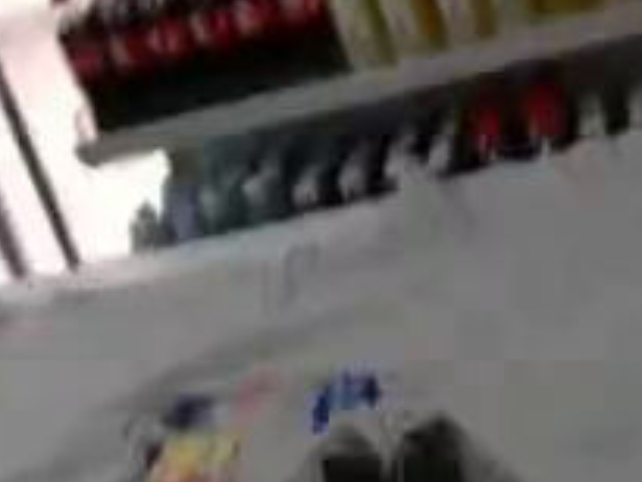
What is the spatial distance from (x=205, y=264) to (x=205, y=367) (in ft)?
0.561

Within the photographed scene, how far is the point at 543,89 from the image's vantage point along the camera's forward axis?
4.965ft

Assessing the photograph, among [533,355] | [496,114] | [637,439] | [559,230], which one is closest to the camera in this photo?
[637,439]

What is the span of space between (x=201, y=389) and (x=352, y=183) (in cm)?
102.0

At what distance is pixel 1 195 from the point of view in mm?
2478

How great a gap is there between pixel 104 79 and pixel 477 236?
1.109 metres

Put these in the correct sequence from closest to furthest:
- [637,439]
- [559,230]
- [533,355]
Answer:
[637,439] → [533,355] → [559,230]

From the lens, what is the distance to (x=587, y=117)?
145.0 centimetres

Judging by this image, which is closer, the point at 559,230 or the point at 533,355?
the point at 533,355

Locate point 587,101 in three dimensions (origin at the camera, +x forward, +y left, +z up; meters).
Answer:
(1.475, -0.382, 0.199)

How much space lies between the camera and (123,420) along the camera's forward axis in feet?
1.775

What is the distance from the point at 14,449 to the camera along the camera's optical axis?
1.827 feet

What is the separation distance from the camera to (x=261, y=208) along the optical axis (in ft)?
5.215

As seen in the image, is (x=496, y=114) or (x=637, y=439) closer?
(x=637, y=439)

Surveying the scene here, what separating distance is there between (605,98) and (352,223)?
0.898 m

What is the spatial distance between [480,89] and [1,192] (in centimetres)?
132.9

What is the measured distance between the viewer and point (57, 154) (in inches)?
94.95

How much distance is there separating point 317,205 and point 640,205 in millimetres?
1003

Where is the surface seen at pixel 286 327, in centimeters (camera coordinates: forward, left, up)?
(58.4, 1.9, -4.8)

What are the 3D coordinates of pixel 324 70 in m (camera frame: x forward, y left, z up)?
(1.507, -0.006, 0.246)

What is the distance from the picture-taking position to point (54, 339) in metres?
0.686

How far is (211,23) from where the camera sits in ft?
4.968
